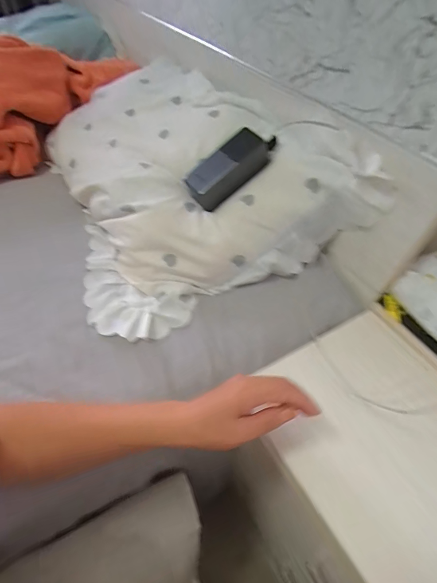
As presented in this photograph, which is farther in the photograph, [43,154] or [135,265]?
[43,154]

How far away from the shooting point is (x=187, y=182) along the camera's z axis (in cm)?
50.8

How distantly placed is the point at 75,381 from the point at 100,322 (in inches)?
3.52

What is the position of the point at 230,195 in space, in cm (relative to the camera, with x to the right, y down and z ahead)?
(1.9, -15.3, 53.2)

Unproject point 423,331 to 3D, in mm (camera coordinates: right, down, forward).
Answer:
(289, 56, 471)

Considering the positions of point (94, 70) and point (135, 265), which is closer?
point (135, 265)

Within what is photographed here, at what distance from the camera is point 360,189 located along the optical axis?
0.47 meters

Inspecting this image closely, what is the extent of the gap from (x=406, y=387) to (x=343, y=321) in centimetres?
11.9

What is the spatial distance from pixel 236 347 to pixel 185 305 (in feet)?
0.32

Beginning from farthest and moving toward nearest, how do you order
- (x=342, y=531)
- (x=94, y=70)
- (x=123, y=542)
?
(x=94, y=70)
(x=123, y=542)
(x=342, y=531)

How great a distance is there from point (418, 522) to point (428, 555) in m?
0.03

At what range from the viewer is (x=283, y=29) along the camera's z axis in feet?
1.75

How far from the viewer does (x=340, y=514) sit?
35.9cm

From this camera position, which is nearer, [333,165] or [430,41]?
[430,41]

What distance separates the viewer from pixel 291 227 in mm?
510

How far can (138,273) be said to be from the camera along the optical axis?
51.6cm

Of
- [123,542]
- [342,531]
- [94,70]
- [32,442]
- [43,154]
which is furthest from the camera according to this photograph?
[94,70]

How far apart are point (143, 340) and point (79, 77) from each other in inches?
32.30

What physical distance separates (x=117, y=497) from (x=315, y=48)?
724mm

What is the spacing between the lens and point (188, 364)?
432 mm

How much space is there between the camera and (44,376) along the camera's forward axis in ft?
1.39

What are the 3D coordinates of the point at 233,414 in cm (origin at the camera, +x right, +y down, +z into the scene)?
(1.4, 11.8, 32.2)

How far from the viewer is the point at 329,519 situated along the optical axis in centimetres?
35.6
